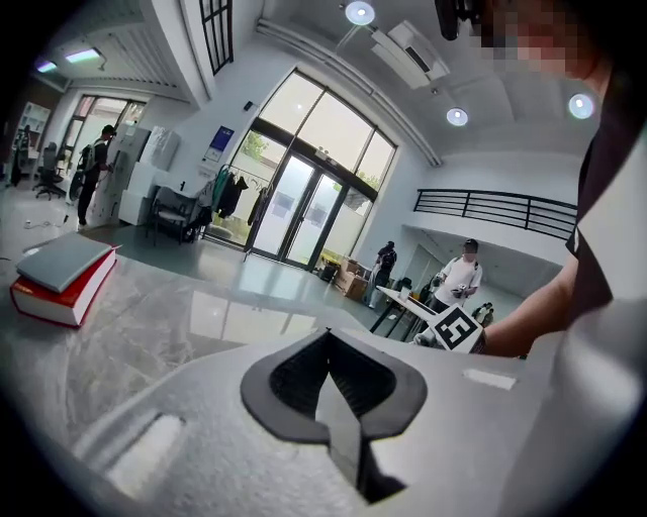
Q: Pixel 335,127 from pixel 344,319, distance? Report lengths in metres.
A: 4.10 metres.
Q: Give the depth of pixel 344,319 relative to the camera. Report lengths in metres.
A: 0.64 metres.
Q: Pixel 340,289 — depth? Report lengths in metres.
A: 3.44 metres.
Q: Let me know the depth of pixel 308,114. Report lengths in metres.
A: 2.70 metres.
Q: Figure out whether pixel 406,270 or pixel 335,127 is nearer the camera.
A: Pixel 335,127.
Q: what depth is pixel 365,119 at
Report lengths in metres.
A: 3.20 metres.
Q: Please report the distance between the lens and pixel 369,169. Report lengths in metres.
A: 3.68 metres.
